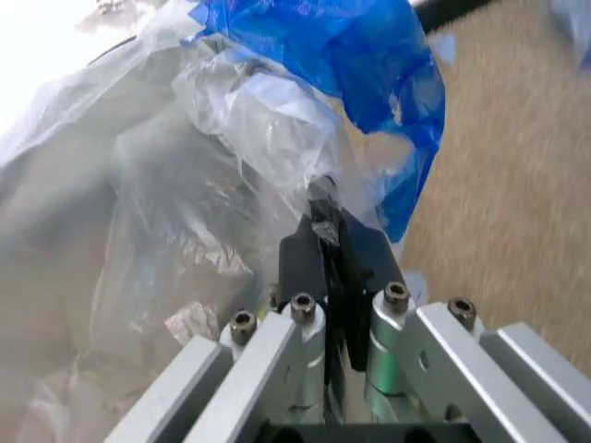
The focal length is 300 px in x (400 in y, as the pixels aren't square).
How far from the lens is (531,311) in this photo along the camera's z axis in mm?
315

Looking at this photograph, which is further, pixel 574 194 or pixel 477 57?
pixel 477 57

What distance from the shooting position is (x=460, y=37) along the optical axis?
491 millimetres

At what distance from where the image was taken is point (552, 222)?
34.2 cm

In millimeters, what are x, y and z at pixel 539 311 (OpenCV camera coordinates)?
(260, 69, 312)

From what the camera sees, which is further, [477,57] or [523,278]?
[477,57]

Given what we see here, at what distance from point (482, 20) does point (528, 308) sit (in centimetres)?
37.0

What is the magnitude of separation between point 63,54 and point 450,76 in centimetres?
57.7

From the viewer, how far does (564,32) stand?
0.423 meters

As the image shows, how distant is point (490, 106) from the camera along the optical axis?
0.426m

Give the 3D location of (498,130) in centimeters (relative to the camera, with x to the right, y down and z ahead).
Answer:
(28.2, -9.6, 40.8)

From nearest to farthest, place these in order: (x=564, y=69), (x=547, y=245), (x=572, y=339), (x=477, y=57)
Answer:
(x=572, y=339), (x=547, y=245), (x=564, y=69), (x=477, y=57)

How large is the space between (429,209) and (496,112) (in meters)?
0.150

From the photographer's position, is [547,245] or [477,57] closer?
[547,245]

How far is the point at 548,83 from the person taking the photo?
41.2cm

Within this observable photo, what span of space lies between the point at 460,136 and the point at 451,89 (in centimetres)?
7.1

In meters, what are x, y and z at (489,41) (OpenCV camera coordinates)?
(0.312, -0.218, 0.471)

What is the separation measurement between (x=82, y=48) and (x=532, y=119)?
627mm

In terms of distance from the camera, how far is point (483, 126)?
0.417 meters

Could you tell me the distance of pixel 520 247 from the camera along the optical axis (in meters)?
0.343

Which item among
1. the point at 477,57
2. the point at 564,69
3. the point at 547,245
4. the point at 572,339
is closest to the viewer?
the point at 572,339

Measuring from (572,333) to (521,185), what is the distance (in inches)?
5.47

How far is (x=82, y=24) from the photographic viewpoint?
36.2cm
